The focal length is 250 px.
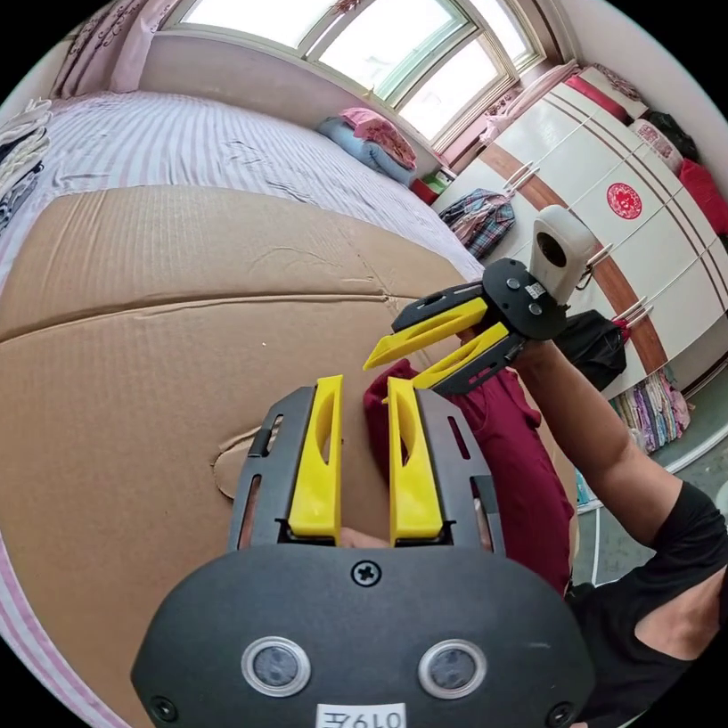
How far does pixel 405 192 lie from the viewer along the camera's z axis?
2.199 metres

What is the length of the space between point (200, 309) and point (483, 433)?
59.9 cm

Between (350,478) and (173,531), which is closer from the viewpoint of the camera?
(173,531)

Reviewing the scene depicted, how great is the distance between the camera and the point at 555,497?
2.061 feet

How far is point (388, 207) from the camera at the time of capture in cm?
139.2

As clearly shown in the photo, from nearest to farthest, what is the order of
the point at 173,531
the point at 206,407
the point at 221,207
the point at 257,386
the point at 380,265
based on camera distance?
1. the point at 173,531
2. the point at 206,407
3. the point at 257,386
4. the point at 221,207
5. the point at 380,265

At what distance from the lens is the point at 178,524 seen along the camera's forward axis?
166mm

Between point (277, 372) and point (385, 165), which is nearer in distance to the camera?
point (277, 372)

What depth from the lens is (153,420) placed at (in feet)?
0.665

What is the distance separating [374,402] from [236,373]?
0.189 metres

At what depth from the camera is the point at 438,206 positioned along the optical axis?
129.38 inches

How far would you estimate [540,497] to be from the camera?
55.9 centimetres

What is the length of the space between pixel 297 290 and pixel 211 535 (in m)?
0.399

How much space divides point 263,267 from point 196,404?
285 mm

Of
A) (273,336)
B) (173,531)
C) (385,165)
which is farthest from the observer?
(385,165)

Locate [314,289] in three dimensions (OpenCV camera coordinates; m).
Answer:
(-0.095, -0.147, 0.474)

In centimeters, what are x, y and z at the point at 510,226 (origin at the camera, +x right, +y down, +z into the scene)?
(189.4, -179.9, 268.5)

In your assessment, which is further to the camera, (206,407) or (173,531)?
(206,407)

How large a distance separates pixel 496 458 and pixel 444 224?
8.320 ft

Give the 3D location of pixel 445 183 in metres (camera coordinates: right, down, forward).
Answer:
(1.274, -2.810, 3.222)

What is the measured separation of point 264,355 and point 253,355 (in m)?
0.015

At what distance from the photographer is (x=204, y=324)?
0.974ft

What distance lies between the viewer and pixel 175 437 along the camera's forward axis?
0.685 feet
